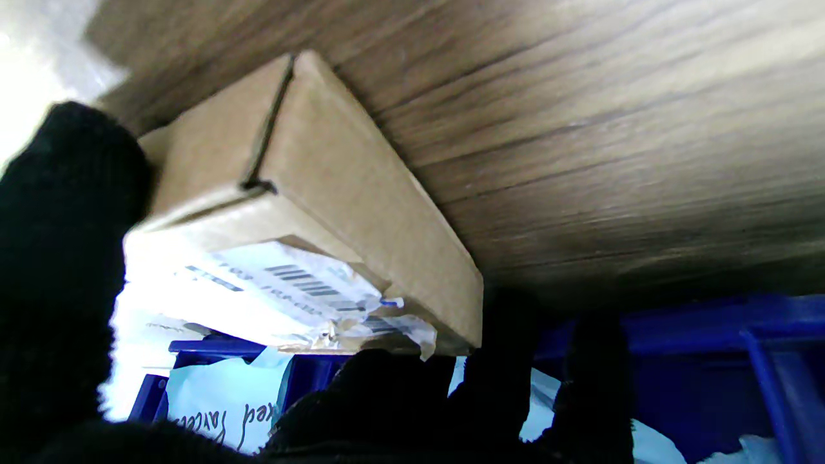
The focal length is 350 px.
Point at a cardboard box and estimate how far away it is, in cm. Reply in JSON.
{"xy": [285, 171], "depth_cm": 5.3}
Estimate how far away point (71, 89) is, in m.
0.082
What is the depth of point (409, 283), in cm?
8.1
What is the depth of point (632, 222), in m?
0.101
